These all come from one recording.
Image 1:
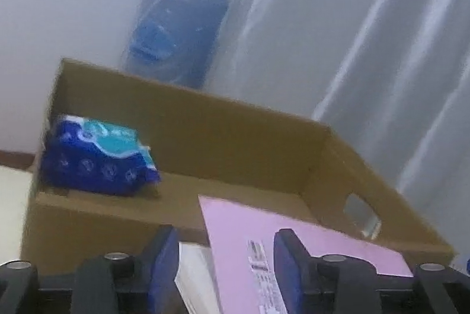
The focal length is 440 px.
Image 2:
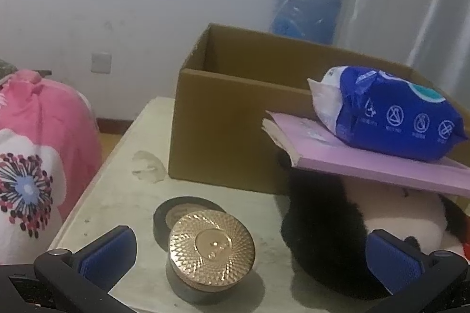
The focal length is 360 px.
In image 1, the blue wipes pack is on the left.
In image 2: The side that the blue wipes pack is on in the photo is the right.
